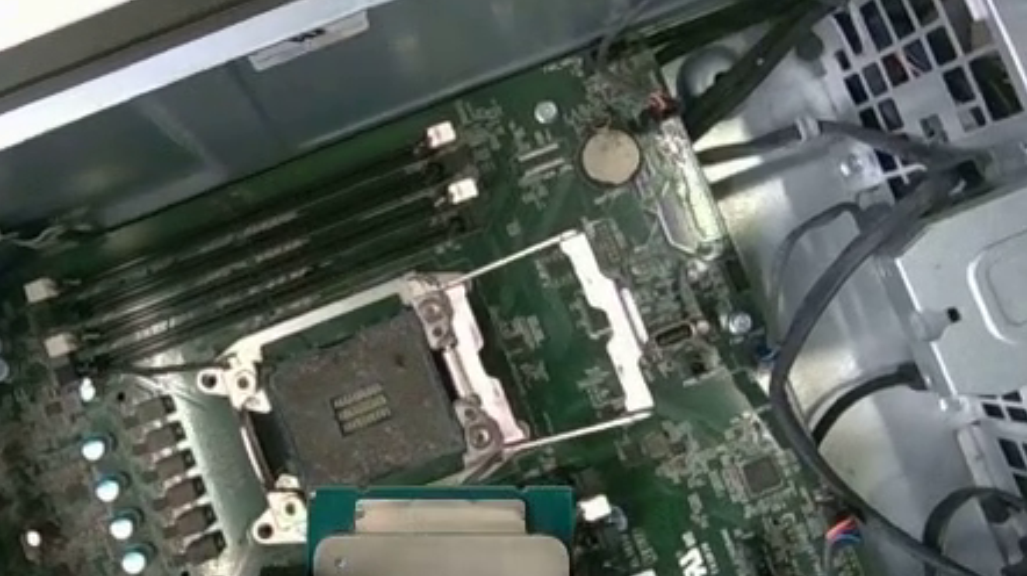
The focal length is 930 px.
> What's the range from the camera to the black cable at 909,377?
The black cable at 909,377 is at a depth of 32.6 centimetres.
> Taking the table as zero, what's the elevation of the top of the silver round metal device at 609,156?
Measured up from the table, the highest point of the silver round metal device at 609,156 is at 2.3 centimetres.
